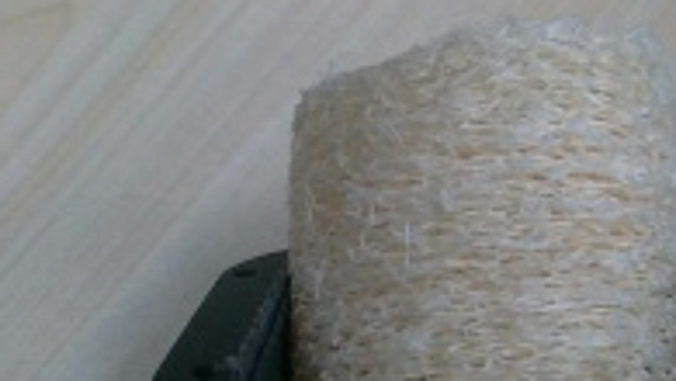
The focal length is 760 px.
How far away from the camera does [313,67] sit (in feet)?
0.519

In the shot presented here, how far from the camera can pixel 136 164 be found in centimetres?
14.8

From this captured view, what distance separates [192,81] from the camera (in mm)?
157

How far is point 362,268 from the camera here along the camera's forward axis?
70 millimetres

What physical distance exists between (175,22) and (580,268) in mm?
119

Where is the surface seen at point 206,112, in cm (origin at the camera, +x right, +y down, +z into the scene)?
(-2.5, -1.5, 15.3)

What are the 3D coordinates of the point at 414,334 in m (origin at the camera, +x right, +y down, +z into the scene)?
(0.007, 0.013, 0.066)

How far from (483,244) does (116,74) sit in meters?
0.111

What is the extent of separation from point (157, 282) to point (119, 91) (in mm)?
41

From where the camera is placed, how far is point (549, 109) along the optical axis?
0.068 m

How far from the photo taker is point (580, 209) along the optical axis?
0.066 meters

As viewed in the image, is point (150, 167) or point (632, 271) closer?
point (632, 271)

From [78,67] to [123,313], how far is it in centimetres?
5.2

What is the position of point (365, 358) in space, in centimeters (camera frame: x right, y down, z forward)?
(0.3, 1.5, 6.8)

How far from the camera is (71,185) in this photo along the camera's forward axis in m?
0.146

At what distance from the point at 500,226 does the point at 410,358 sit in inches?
0.56

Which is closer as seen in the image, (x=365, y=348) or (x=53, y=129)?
(x=365, y=348)

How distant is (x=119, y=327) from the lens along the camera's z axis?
135 millimetres

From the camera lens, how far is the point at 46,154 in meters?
0.149
